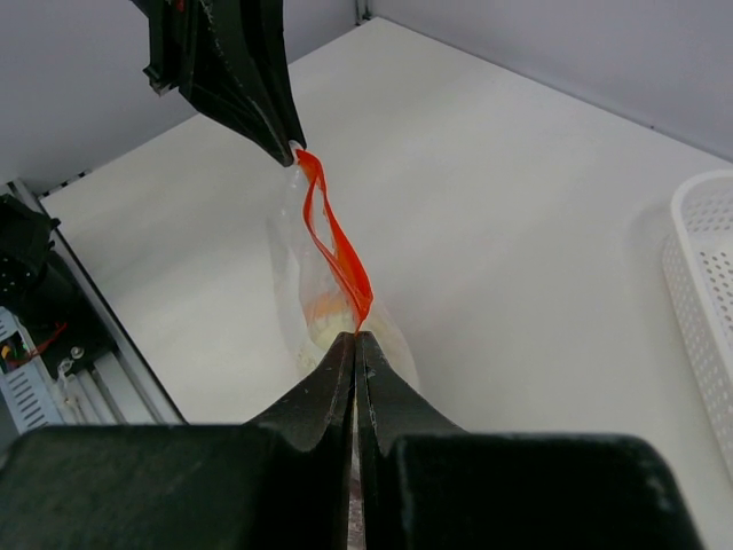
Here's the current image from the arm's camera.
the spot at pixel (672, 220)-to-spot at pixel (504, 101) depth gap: 0.272 metres
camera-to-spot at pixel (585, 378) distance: 0.428 metres
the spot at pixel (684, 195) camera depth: 0.442 metres
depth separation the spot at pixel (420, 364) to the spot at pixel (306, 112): 0.276 metres
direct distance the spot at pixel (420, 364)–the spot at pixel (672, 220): 0.280 metres
